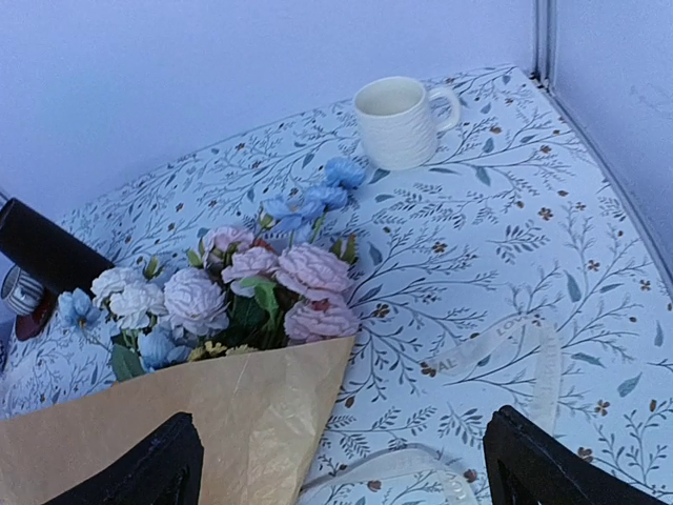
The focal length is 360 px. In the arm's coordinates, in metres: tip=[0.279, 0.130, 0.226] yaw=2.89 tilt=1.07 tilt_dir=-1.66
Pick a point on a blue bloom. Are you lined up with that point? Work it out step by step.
Blue bloom: at (344, 173)
Spot straight below the gripper: (419, 452)
Error right in the image: about -0.045 m
Error up in the image: about 0.304 m
Image right, in the arm's axes = (cos(yaw), sin(yaw)) = (cos(2.89), sin(2.89)) = (-0.969, 0.249)
Image up, in the arm's axes = (-sin(yaw), cos(yaw)) = (-0.249, -0.969)
Move = error right * image right + error up * image up = -0.045 * (-0.969, 0.249) + 0.304 * (-0.249, -0.969) = (-0.032, -0.306) m
Goal = tip + move = (0.279, 0.130) + (-0.032, -0.306) = (0.247, -0.176) m
Length of the move = sqrt((-0.032)^2 + (-0.306)^2) = 0.308 m
Lined up (within 0.02 m)? 0.308 >= 0.02, so no
